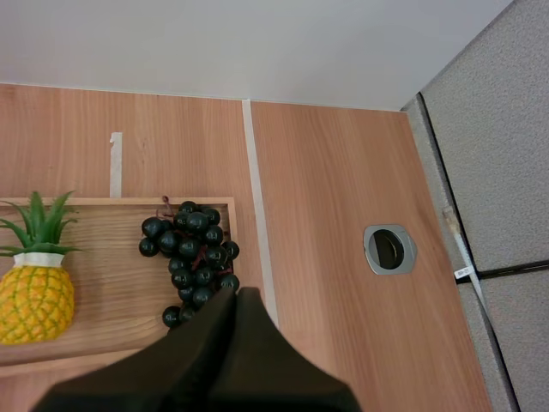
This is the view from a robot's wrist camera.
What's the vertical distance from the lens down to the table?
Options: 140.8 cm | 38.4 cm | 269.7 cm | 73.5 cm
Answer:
38.4 cm
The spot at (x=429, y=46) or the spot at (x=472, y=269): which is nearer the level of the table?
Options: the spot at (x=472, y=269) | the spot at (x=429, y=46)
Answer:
the spot at (x=472, y=269)
